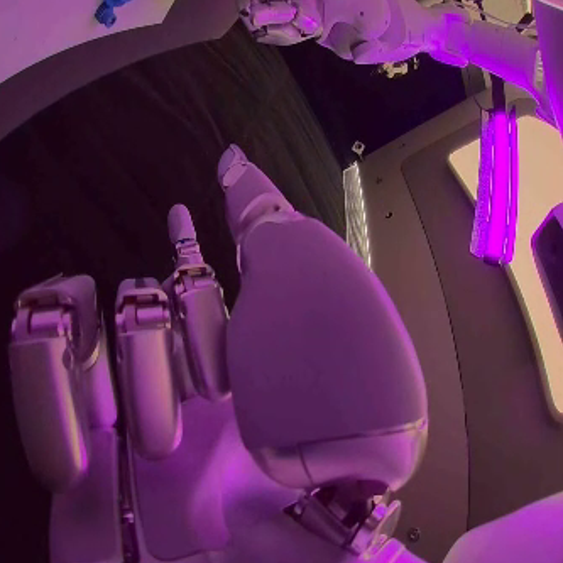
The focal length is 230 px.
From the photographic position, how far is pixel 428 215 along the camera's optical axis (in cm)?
173.5

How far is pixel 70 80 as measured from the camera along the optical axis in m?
0.179

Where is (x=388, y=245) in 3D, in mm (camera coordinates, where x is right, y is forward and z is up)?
(924, 1875, 228)

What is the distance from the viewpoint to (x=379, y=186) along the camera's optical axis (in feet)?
7.547

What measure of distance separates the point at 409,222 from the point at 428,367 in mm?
1035

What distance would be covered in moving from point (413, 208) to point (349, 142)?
1.231m

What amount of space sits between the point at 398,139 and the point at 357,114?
0.583m

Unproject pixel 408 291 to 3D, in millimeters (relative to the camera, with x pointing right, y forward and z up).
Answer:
(933, 1567, -73)

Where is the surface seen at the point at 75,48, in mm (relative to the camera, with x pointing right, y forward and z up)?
(-255, 147, 240)

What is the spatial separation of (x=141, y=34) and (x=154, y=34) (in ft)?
0.144

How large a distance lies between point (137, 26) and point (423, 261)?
6.257 ft

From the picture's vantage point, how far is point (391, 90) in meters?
2.149

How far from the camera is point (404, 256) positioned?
5.639ft

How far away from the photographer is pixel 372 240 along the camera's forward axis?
2013 mm

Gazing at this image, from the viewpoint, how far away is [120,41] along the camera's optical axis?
0.219m

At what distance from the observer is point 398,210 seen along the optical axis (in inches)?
78.00

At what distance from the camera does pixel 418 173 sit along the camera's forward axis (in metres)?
2.023
